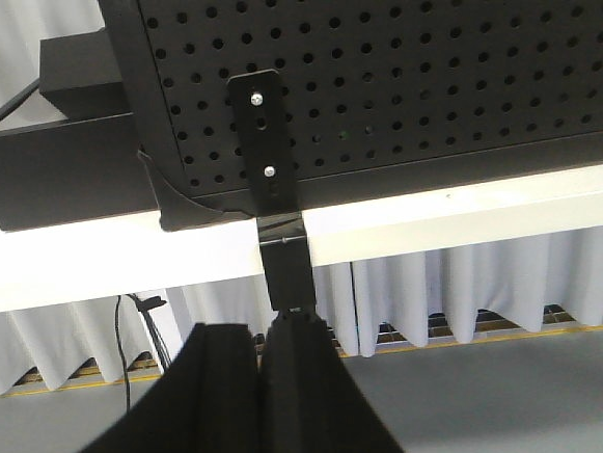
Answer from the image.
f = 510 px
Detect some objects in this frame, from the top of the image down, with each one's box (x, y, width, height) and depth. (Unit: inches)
- black perforated metal panel: [140, 0, 463, 195], 11.6 in
- black box: [39, 29, 91, 89], 13.5 in

